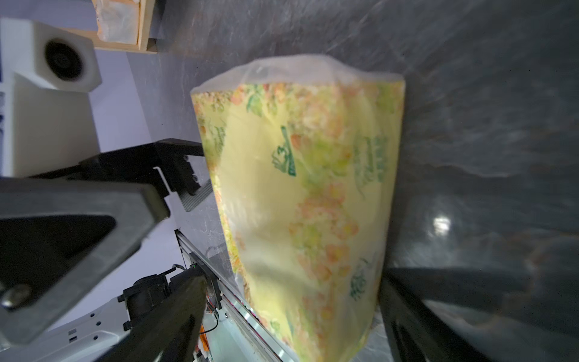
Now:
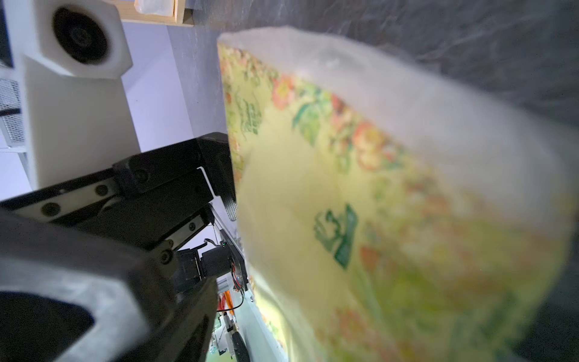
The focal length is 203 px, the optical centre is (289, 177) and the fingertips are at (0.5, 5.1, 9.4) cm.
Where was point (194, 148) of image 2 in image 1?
[152, 151]
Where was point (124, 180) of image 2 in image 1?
[93, 173]
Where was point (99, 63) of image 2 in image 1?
[75, 80]
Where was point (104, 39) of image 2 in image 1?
[80, 63]
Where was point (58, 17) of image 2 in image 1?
[48, 47]
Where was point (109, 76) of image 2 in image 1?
[81, 90]
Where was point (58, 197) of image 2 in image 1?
[41, 179]
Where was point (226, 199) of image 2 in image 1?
[183, 194]
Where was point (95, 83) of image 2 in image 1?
[68, 95]
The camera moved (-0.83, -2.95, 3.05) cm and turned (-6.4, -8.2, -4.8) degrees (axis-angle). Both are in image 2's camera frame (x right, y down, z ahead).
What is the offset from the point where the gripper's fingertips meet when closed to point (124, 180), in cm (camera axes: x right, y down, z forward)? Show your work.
In image 1: (93, 173)
Lens distortion: small
Corrected for the turn = (93, 173) rotated by (6.4, 8.2, 4.8) degrees = (142, 138)
Disparity in y = 138 − 180 = -42 px
Pixels from centre = 138 − 177 = -39 px
Depth = (focal length × move down − pixels from centre × move ahead) / disparity = (203 × (-2.95) − (-39) × 3.05) / (-42) = (-598.85 − (-118.95)) / (-42) = -479.9 / (-42) = 11.4 cm
Right of the camera = (x − centre x) × depth / focal length = (124 − 289) × 11.4 / 203 = -9.3 cm
Down from the camera = (y − centre y) × depth / focal length = (180 − 177) × 11.4 / 203 = 0.2 cm
Offset = (right, down, depth) − fingertips = (-9.3, 0.2, 11.4) − (0.5, 5.1, 9.4) = (-9.8, -4.9, 2.0) cm
Between the fingers? no
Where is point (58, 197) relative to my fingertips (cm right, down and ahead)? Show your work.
In image 1: (41, 179)
Lens distortion: small
Corrected for the turn = (41, 179) rotated by (6.4, 8.2, 4.8) degrees = (103, 141)
Disparity in y = 141 − 197 = -56 px
Pixels from centre = 141 − 177 = -36 px
Depth = (focal length × move down − pixels from centre × move ahead) / disparity = (203 × (-2.95) − (-36) × 3.05) / (-56) = (-598.85 − (-109.8)) / (-56) = -489.05 / (-56) = 8.7 cm
Right of the camera = (x − centre x) × depth / focal length = (58 − 289) × 8.7 / 203 = -9.9 cm
Down from the camera = (y − centre y) × depth / focal length = (197 − 177) × 8.7 / 203 = 0.9 cm
Offset = (right, down, depth) − fingertips = (-9.9, 0.9, 8.7) − (0.5, 5.1, 9.4) = (-10.4, -4.2, -0.7) cm
Between the fingers? no
